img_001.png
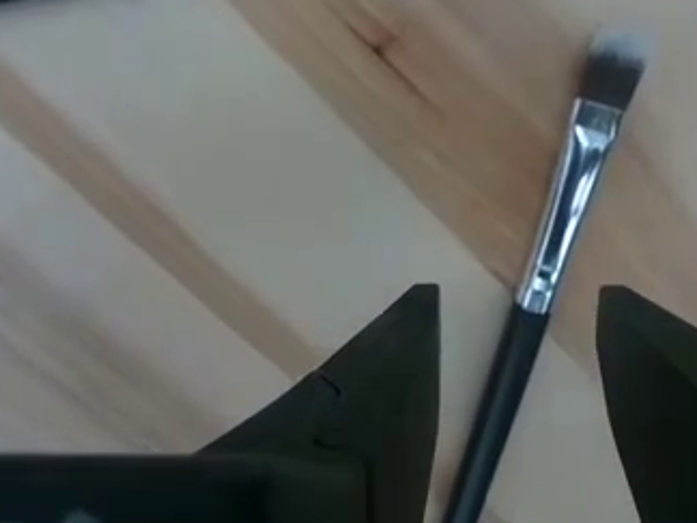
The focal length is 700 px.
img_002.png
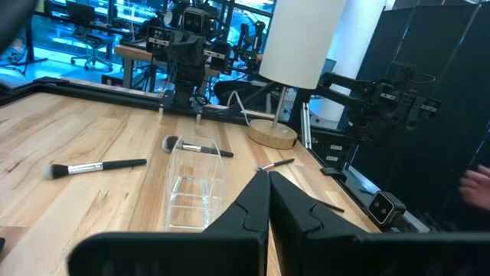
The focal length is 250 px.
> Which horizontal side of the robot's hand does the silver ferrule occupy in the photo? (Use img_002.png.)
left
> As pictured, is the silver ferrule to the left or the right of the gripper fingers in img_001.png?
right
